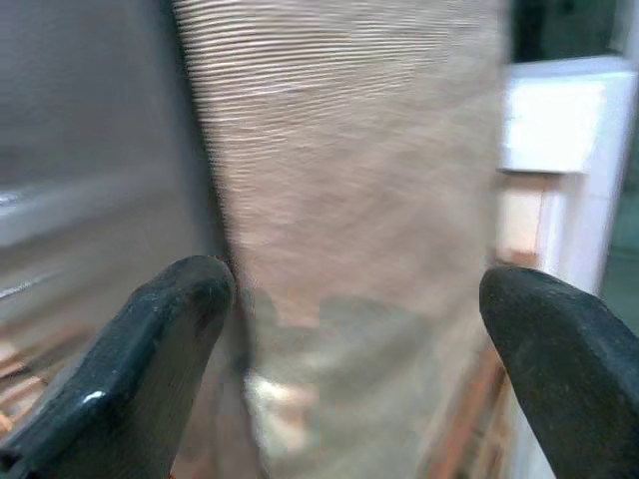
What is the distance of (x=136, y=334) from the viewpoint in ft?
0.210

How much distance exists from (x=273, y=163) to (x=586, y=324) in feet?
0.337

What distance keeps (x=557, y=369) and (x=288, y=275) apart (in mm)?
104

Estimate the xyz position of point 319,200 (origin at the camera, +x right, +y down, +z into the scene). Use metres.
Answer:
(-0.001, -0.015, 0.156)

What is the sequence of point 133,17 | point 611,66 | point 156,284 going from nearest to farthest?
point 156,284 < point 133,17 < point 611,66

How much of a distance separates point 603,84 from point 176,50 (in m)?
1.031

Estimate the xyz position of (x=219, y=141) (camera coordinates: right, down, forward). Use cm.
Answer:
(-3.3, -3.1, 12.8)

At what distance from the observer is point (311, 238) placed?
6.28 inches

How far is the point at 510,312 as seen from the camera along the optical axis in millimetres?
87

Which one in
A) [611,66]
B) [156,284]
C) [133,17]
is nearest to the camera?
[156,284]

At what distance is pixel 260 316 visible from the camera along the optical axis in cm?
15.5

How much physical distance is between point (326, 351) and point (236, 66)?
0.124 m

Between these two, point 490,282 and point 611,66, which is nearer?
point 490,282

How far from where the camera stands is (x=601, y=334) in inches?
2.53

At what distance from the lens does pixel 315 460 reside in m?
0.194

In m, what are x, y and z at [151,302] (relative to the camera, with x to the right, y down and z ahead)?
(-0.030, 0.011, 0.071)

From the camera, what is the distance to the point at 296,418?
18.1cm

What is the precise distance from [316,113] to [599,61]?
1026 mm

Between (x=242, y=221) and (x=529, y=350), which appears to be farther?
(x=242, y=221)

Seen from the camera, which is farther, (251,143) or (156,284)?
(251,143)

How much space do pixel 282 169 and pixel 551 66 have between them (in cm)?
101.8

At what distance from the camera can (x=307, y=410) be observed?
0.184 m

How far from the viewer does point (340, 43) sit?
146mm
